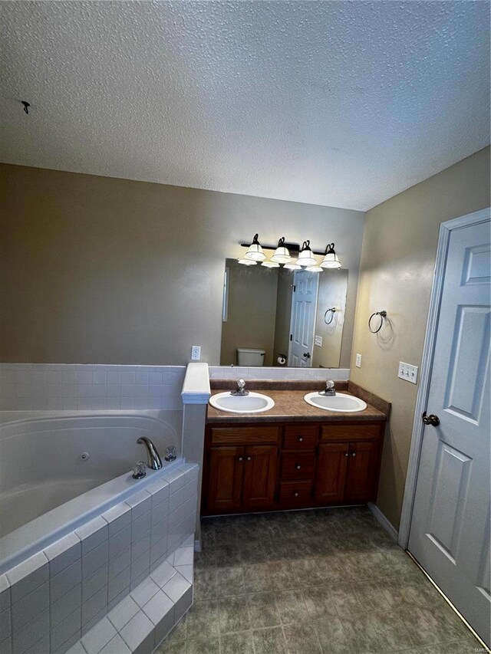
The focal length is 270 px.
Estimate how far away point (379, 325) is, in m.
2.06
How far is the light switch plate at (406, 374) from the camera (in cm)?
177.5
